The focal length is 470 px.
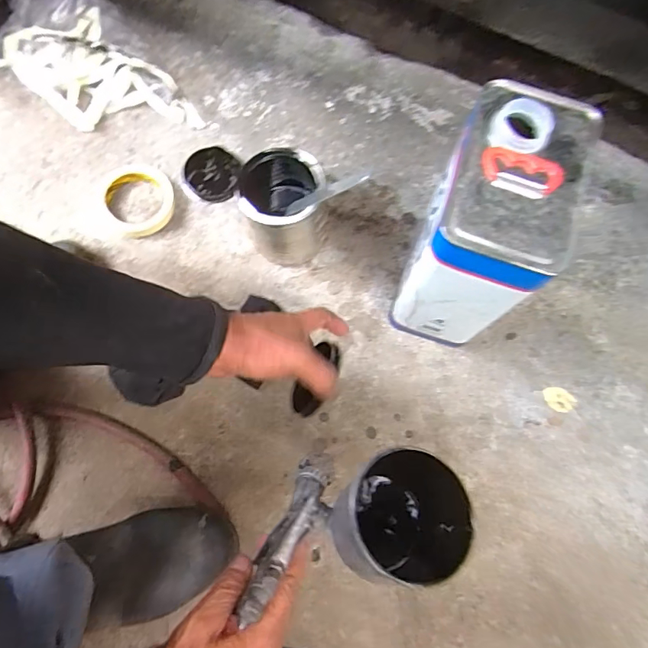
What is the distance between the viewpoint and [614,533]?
519 millimetres

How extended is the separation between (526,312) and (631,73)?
41.2 cm

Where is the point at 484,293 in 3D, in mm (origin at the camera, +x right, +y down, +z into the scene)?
(144, -27, 420)

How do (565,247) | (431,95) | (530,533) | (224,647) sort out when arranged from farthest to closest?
(431,95) > (530,533) > (565,247) > (224,647)

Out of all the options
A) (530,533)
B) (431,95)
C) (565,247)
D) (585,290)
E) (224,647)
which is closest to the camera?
(224,647)

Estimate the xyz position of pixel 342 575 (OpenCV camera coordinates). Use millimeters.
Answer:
(20, 274, 508)

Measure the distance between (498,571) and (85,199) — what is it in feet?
2.248

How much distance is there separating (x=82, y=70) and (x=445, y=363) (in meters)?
0.628

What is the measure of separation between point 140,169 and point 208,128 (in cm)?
11.6

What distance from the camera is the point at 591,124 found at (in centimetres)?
39.2

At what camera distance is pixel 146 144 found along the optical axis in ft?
2.162

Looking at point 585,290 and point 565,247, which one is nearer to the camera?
point 565,247

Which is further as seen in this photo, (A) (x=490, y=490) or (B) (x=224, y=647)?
(A) (x=490, y=490)

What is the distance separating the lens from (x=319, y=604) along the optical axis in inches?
19.55

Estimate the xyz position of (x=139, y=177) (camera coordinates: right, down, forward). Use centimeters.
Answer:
(-24.9, -19.8, 62.8)

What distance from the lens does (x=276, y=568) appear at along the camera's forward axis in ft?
1.000

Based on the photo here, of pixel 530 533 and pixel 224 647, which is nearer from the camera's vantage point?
pixel 224 647

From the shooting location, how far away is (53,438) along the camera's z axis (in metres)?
0.539

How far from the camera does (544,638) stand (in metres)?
0.491

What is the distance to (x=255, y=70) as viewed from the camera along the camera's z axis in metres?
0.702

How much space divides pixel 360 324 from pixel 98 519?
1.230 ft

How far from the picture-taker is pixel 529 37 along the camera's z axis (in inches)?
27.62

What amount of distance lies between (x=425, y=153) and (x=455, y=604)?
1.873 feet
